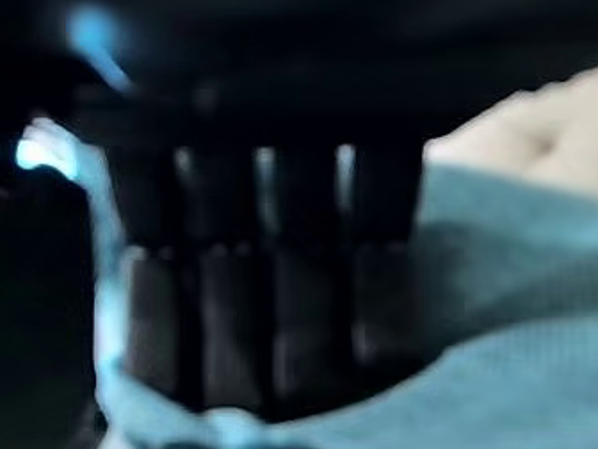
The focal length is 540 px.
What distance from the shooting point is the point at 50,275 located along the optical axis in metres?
0.07

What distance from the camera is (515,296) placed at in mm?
106

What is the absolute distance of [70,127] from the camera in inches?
2.81

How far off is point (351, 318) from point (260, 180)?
0.096 feet

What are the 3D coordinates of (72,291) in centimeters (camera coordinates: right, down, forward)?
(-3.1, 0.9, 7.3)

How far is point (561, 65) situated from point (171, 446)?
85 millimetres

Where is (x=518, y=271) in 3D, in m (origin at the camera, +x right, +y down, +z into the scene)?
(0.044, 0.010, 0.109)

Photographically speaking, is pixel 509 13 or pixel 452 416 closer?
pixel 509 13

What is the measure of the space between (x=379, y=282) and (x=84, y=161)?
56 mm

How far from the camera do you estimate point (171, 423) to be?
0.09m

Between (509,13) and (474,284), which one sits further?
(474,284)

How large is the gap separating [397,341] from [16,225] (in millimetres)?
64

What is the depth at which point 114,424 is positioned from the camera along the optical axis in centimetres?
9.4

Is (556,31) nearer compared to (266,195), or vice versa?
(556,31)

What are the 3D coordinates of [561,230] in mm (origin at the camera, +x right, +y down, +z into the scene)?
(56, 1, 115)

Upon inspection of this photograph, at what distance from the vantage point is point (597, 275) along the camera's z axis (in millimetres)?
110

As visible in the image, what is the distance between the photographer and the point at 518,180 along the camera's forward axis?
0.400 ft

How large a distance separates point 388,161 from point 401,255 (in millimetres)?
20

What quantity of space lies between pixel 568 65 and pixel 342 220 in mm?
42

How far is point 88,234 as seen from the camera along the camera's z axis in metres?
0.07

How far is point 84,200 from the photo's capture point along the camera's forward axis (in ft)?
0.24
